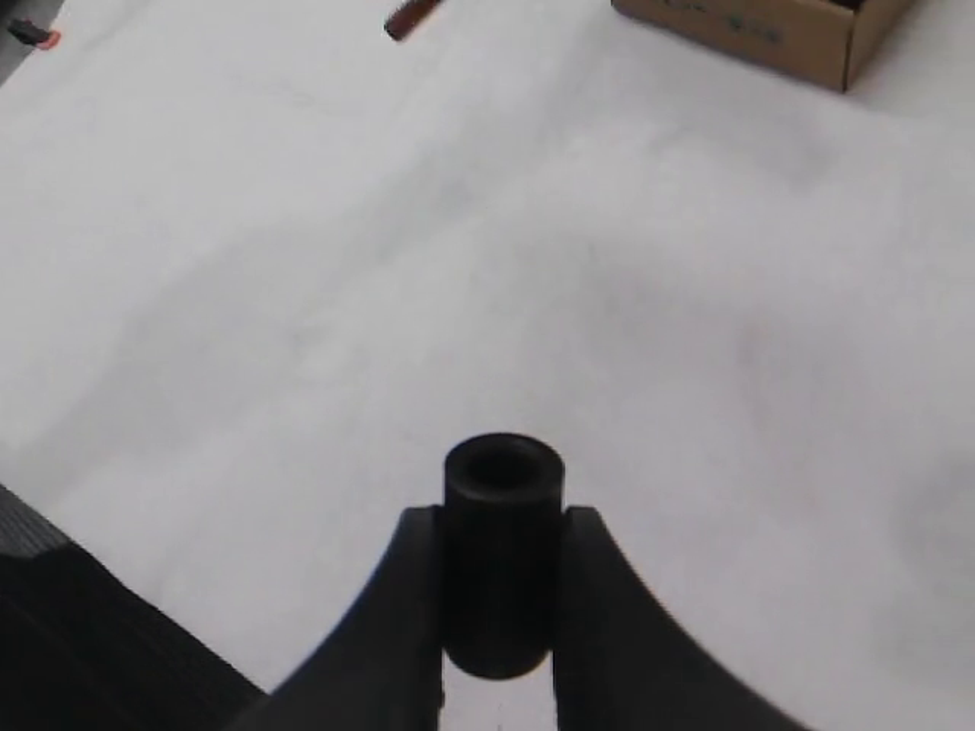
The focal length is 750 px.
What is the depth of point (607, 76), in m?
0.41
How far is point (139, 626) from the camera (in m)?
0.38
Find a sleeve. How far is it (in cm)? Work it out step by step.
Location: (503, 588)
Edges: (487, 677), (509, 435)
Apparent size = √((509 − 487)² + (677 − 435)²) = 243 px
Physical size ≈ 3.5 cm
Depth = focal length × physical size / apparent size = 750 × 3.5 / 243 = 10.8 cm
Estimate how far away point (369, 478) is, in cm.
38.2
